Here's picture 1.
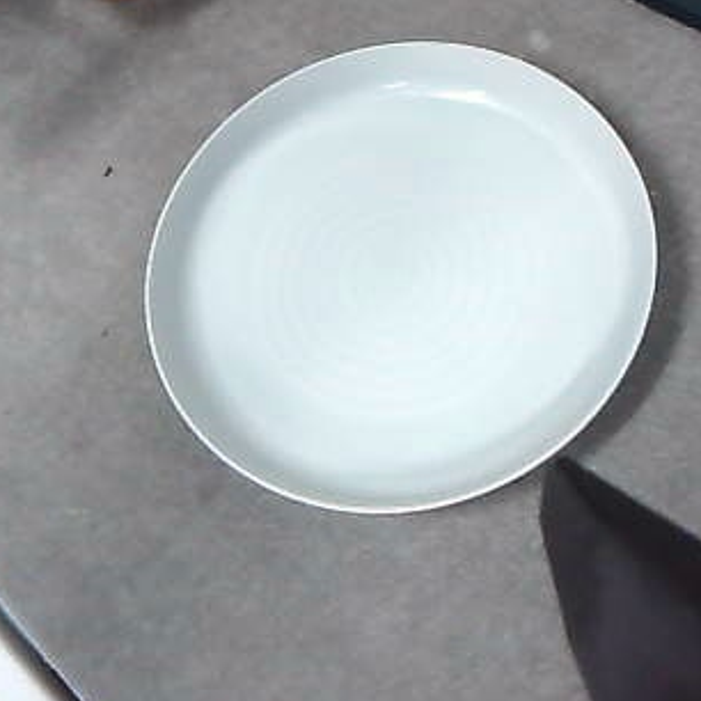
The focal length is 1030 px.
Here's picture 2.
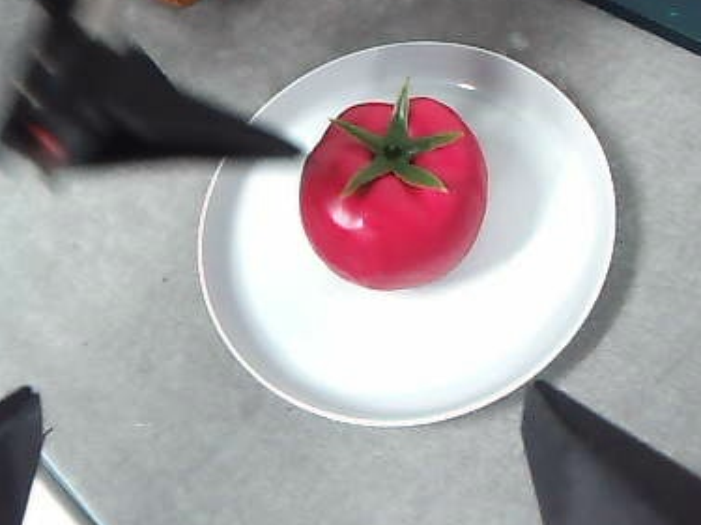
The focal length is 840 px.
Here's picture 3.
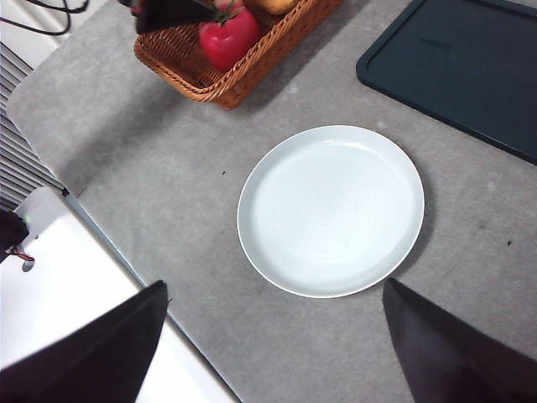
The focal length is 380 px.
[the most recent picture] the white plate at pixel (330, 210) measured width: 18.5 cm
